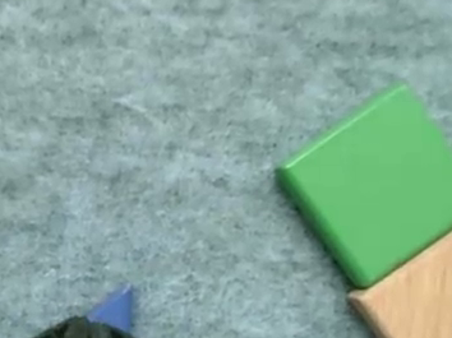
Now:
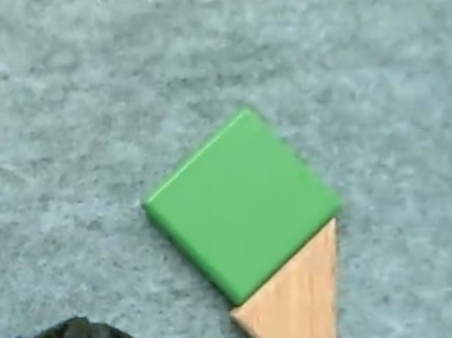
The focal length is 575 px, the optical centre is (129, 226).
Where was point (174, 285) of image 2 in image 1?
[293, 256]
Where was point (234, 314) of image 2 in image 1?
[356, 296]
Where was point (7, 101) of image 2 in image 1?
[145, 38]
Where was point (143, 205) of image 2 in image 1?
[276, 170]
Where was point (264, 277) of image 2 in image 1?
[396, 262]
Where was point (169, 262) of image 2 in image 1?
[291, 232]
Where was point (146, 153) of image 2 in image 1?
[284, 115]
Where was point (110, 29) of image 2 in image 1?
out of view
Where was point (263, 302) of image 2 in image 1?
[391, 289]
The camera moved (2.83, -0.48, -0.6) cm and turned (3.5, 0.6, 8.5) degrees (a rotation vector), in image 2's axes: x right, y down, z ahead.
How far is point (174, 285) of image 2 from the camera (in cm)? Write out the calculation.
In image 1: (293, 256)
Lens distortion: small
With the camera's turn undone = (293, 256) rotated by (-3.5, -0.6, -8.5) degrees = (292, 267)
Parallax in x = 292 − 174 = 118 px
Pixels from centre = 292 − 129 = 163 px
Depth = (focal length × move right − pixels from centre × move ahead) ÷ parallax = (575 × 2.83 − 163 × (-0.6)) ÷ 118 = (1627.25 − (-97.8)) ÷ 118 = 1725.05 ÷ 118 = 14.6 cm
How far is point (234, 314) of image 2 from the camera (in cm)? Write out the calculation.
In image 1: (356, 296)
Lens distortion: small
With the camera's turn undone = (356, 296) rotated by (-3.5, -0.6, -8.5) degrees = (361, 297)
Parallax in x = 361 − 234 = 127 px
Pixels from centre = 361 − 129 = 232 px
Depth = (focal length × move right − pixels from centre × move ahead) ÷ parallax = (575 × 2.83 − 232 × (-0.6)) ÷ 127 = (1627.25 − (-139.2)) ÷ 127 = 1766.45 ÷ 127 = 13.9 cm
